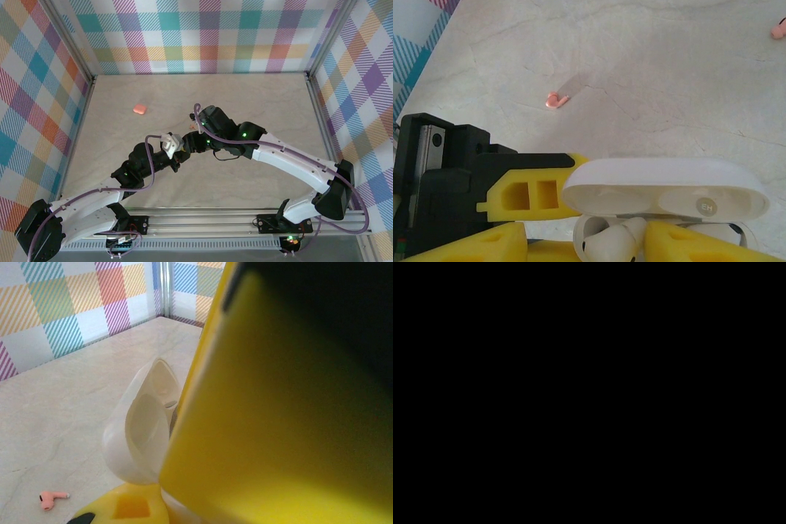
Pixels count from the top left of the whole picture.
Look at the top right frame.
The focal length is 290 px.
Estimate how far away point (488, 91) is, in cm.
45.7
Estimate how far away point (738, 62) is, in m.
0.30
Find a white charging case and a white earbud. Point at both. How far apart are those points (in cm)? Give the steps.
White charging case: at (665, 197), depth ≈ 8.8 cm
White earbud: at (607, 247), depth ≈ 9.0 cm
Difference in the image plane ≈ 2.4 cm
Depth difference = 9.0 − 8.8 = 0.2 cm
Straight-line distance = √(difference in the image plane² + depth difference²) = √(2.4² + 0.2²) = 2.4 cm
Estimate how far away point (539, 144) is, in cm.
39.3
